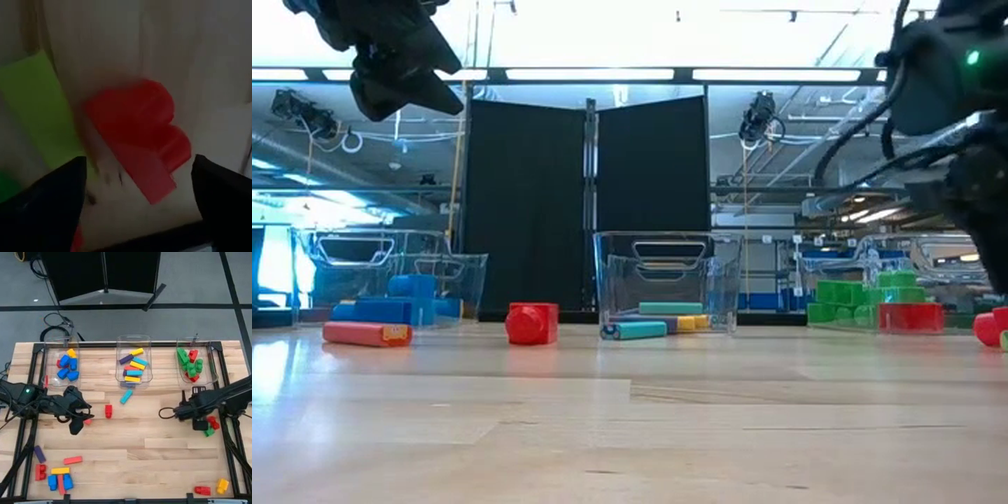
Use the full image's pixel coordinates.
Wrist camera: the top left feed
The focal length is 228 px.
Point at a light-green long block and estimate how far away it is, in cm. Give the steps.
Pixel: (35, 105)
Opposite edges: (20, 121), (66, 100)
Size in pixels = sqrt((66 - 20)^2 + (121 - 100)^2) = 51 px
True size: about 2.3 cm
Depth = focal length * true size / size in pixels = 228 * 2.3 / 51 = 10.3 cm
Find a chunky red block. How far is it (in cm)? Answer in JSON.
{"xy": [136, 136], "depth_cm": 10.8}
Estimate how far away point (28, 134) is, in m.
0.11
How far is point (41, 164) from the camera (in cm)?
13.5
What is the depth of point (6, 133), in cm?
12.0
